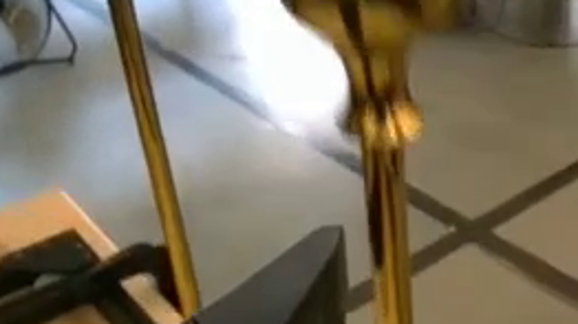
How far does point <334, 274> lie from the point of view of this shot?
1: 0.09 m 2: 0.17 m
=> 1
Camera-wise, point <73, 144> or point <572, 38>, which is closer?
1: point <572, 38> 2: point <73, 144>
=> 2
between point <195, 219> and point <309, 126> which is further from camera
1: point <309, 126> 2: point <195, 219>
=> 1
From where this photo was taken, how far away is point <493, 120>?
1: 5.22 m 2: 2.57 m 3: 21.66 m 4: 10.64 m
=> 2
